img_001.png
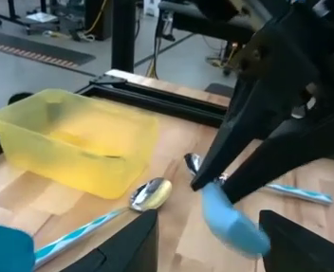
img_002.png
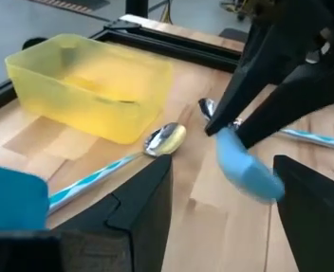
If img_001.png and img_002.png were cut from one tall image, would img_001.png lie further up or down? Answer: up
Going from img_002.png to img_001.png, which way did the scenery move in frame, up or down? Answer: down
